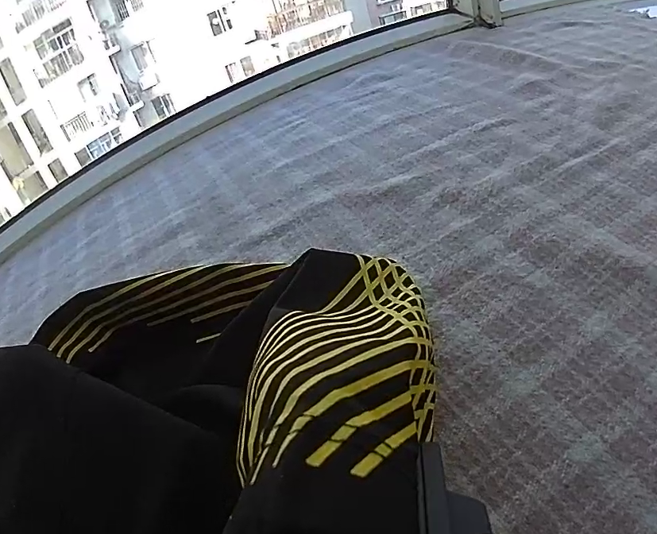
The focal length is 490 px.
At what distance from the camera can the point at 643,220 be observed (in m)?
0.23

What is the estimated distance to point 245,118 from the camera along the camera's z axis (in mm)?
530

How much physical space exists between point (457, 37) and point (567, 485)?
57.9 cm

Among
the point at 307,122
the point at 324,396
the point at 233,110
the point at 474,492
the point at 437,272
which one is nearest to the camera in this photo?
the point at 324,396

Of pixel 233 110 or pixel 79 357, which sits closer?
pixel 79 357

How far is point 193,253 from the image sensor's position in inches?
13.24

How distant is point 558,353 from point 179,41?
52.8 cm

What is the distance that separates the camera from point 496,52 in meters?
0.49

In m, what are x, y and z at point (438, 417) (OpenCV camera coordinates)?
(0.042, 0.058, 0.181)

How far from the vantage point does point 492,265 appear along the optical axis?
0.24 m

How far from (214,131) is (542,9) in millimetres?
517

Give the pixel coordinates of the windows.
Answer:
(129,36)

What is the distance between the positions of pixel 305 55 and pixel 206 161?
0.22m

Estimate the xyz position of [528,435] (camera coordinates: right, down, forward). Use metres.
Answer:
(0.073, 0.061, 0.161)

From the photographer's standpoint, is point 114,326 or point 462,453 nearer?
point 462,453

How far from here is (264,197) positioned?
364 millimetres

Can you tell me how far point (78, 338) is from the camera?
248 mm

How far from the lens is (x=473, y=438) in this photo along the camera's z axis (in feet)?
0.55
